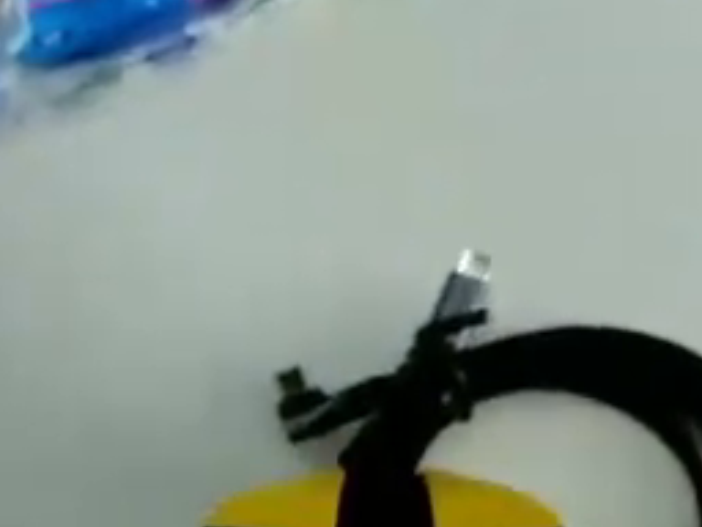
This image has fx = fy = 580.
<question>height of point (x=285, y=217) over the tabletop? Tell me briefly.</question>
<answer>Its height is 0.0 cm.</answer>
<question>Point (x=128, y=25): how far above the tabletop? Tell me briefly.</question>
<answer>It's 1.5 cm up.</answer>
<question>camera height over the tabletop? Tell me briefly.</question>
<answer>It's 14.0 cm up.</answer>
